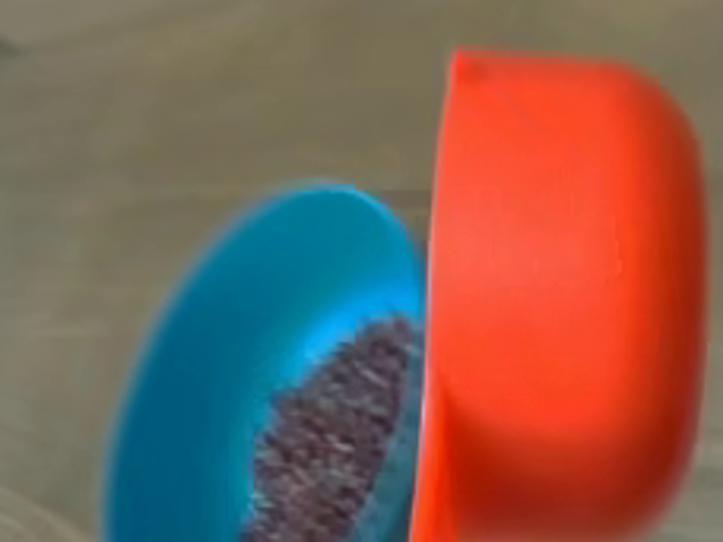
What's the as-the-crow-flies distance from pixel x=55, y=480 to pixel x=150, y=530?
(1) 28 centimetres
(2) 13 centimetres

(1)

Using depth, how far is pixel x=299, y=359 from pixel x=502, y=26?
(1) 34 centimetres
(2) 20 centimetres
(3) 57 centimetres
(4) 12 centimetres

(2)

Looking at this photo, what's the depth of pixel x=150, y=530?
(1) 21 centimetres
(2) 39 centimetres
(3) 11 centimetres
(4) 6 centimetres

(2)

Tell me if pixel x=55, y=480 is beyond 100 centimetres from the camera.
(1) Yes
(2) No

(2)

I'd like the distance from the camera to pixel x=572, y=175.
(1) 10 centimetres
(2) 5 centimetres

(1)

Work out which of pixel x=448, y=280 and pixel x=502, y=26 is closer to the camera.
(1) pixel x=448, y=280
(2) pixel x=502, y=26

(1)

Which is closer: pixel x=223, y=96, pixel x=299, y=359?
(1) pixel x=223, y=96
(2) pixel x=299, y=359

(2)

